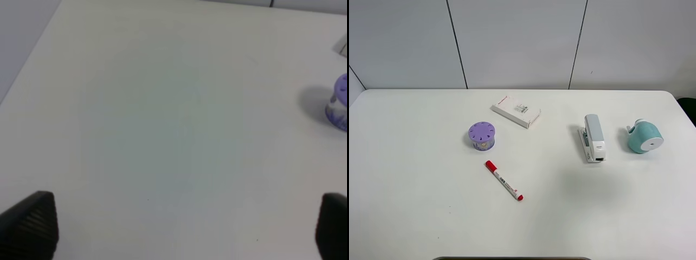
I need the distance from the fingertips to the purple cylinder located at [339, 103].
About 41.2 cm.
